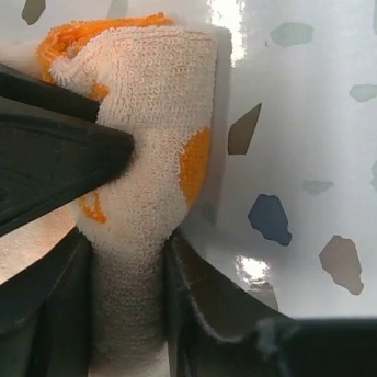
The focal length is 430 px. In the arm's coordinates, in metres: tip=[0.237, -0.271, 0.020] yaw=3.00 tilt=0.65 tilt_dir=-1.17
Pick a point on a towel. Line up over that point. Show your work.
Towel: at (147, 100)
Going straight down, the gripper lands at: (141, 217)
Error right in the image ≈ 0.011 m
Error up in the image ≈ 0.047 m
Image right, in the arm's axes = (cos(yaw), sin(yaw)) = (cos(3.00), sin(3.00)) = (-0.990, 0.141)
Image up, in the arm's axes = (-sin(yaw), cos(yaw)) = (-0.141, -0.990)
Move = error right × image right + error up × image up = 0.011 × (-0.990, 0.141) + 0.047 × (-0.141, -0.990) = (-0.018, -0.045) m
New position = tip + move = (0.237, -0.271) + (-0.018, -0.045) = (0.219, -0.316) m
Length of the move = √((-0.018)² + (-0.045)²) = 0.048 m
Lined up to begin with (within 0.02 m)? 0.048 ≥ 0.02, so no
